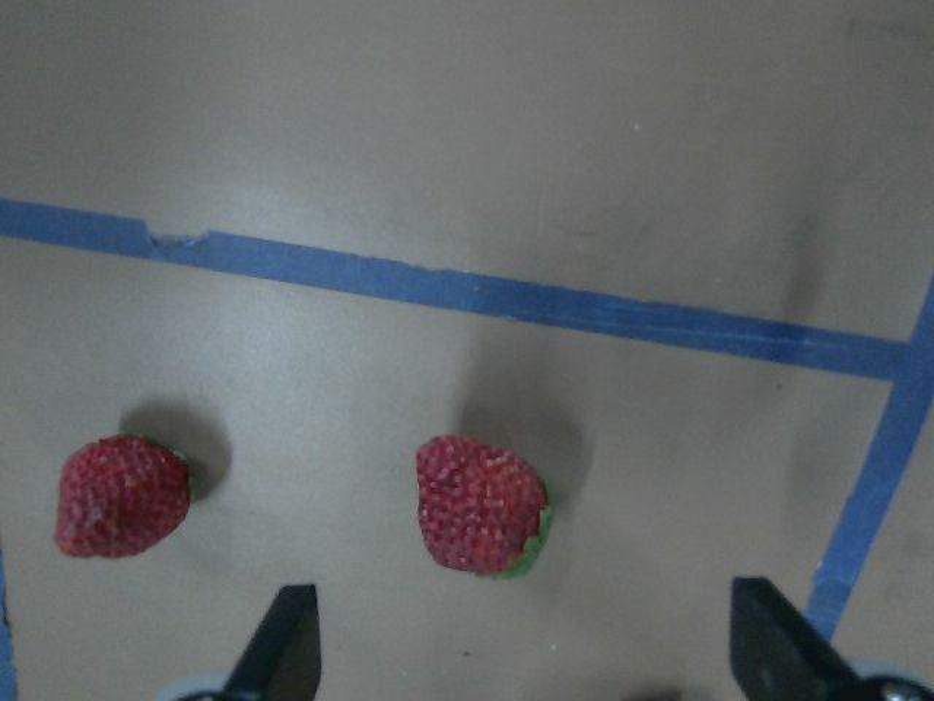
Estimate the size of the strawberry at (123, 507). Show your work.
Actual size ~ 3.0 cm
Edge pixels: (123, 435), (123, 555)
Size in pixels = 555 - 435 = 120 px
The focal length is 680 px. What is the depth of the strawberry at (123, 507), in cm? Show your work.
Depth = focal length * actual size / size in pixels = 680 * 3.0 / 120 = 17.0 cm
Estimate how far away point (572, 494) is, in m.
0.180
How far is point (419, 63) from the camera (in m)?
0.148
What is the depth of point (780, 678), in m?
0.122
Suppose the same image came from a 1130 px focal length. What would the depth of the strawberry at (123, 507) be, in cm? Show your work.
Depth = focal length * actual size / size in pixels = 1130 * 3.0 / 120 = 28.2 cm
